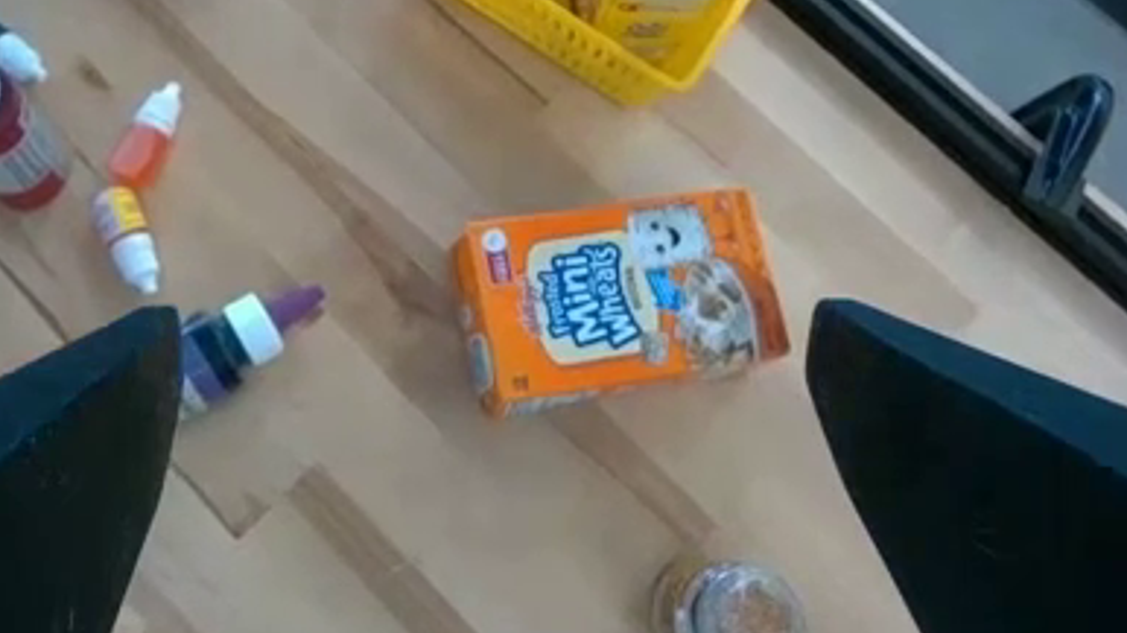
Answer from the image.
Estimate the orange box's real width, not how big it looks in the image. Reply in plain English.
I'd estimate 2.9 in.

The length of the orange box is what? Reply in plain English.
5.0 in.

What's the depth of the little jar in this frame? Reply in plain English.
It's 12.9 in away.

